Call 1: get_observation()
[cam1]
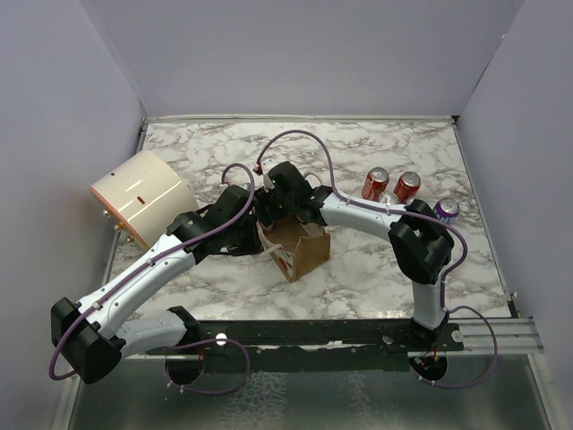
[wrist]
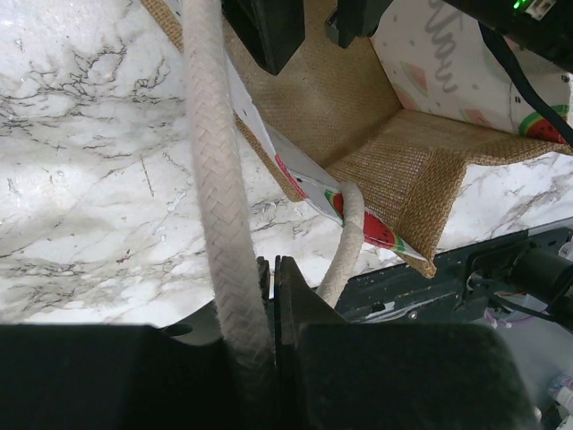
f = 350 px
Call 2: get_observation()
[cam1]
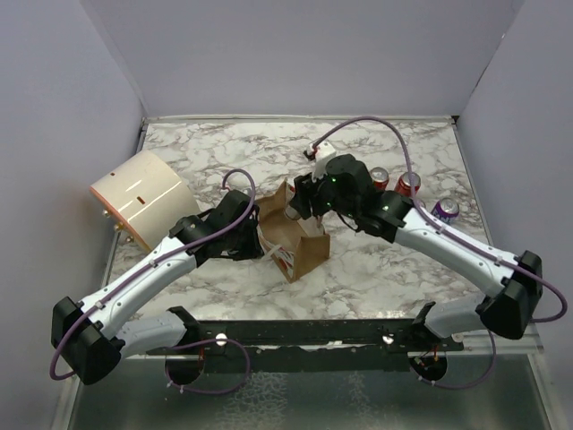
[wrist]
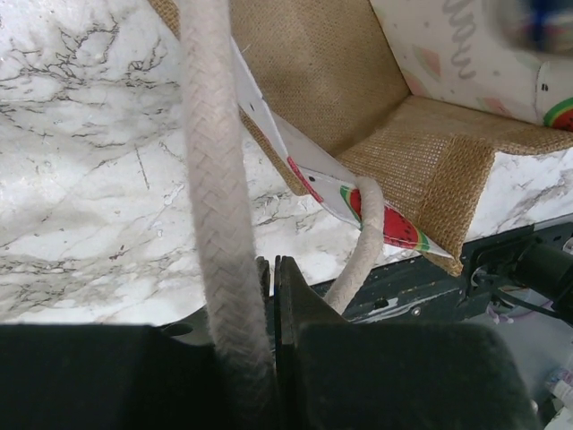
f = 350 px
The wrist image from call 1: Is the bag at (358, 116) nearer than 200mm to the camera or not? Nope.
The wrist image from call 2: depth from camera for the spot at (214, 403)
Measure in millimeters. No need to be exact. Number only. 59
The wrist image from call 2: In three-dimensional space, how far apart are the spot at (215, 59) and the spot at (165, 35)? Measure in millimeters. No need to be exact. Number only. 185
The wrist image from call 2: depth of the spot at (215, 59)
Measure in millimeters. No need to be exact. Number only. 61
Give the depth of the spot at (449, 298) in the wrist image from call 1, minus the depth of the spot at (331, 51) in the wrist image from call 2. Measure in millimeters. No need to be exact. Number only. 201
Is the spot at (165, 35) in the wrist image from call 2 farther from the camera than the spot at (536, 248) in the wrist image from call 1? Nope.
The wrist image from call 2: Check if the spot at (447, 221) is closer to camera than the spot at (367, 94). Yep.
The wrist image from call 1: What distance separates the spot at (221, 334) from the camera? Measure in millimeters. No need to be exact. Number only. 67
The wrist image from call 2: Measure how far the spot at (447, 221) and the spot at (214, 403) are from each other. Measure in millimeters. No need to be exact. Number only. 148
